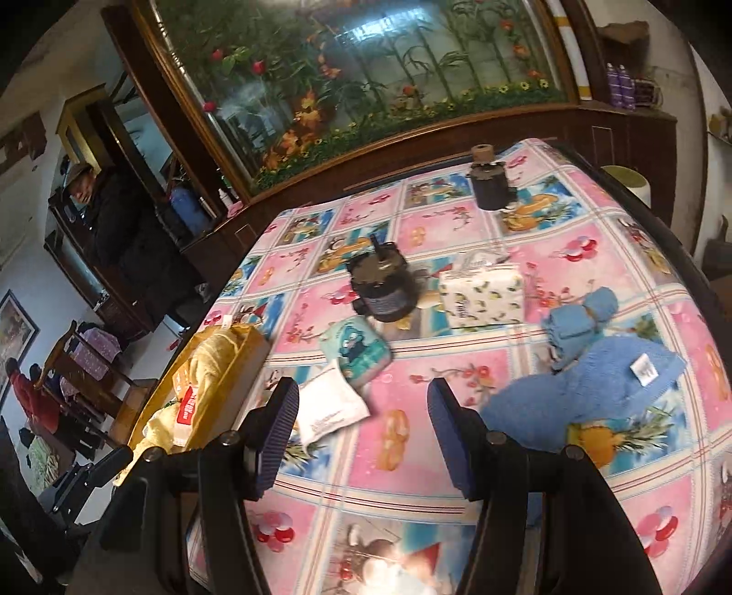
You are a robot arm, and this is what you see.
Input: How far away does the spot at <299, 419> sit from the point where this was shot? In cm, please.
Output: approx. 23.9 cm
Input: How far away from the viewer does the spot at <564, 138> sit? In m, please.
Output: approx. 0.826 m
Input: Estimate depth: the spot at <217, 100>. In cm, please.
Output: approx. 102.6 cm
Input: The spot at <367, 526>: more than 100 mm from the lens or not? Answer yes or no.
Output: yes
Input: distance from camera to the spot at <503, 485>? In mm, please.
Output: approx. 56 mm
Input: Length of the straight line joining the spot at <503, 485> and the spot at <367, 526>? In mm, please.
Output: approx. 153 mm
